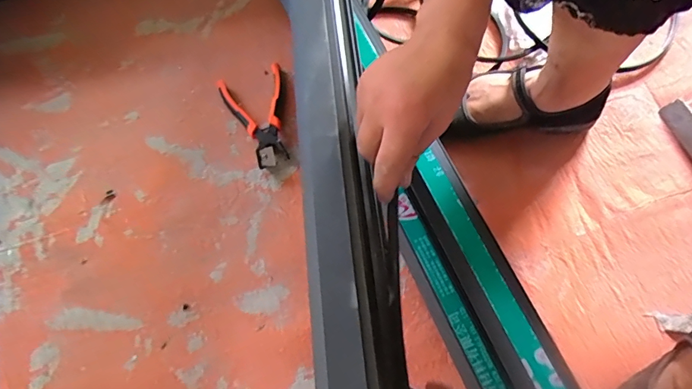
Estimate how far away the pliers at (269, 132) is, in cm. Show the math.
Opposite edges: (277, 63), (260, 168)
Physical span across the line of sight ≈ 14.6 cm
Apparent span = √((277 − 260)² + (168 − 63)²) = 106 px
Focal length ≈ 410 px
Depth = focal length × physical span ÷ apparent span = 410 × 14.6 ÷ 106 = 56.5 cm
